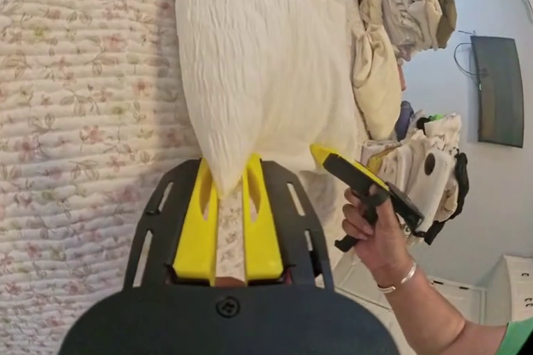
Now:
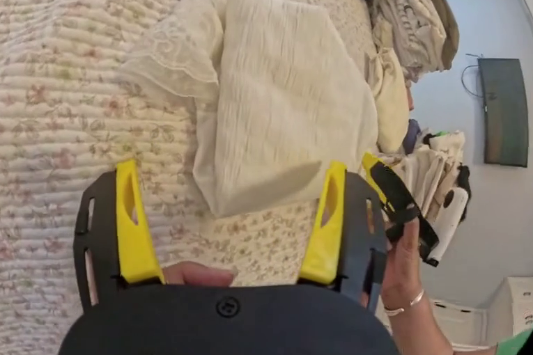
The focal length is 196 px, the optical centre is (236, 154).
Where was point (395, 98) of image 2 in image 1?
[386, 80]
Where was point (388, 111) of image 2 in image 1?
[378, 95]
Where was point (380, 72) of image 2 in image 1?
[368, 52]
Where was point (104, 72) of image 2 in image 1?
[13, 111]
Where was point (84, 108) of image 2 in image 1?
[2, 156]
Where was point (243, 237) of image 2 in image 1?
hidden
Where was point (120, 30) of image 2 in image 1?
[25, 56]
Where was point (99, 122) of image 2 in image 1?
[17, 168]
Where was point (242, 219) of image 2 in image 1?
hidden
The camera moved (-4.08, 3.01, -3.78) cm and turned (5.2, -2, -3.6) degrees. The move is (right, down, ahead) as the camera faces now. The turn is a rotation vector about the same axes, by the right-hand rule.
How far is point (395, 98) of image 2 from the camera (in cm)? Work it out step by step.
Match in image 1: (386, 80)
Lens distortion: too large to triangulate
Depth by eye ≈ 41.7 cm
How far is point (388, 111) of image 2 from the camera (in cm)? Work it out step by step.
Match in image 1: (378, 95)
Lens distortion: too large to triangulate
Depth by eye ≈ 42.4 cm
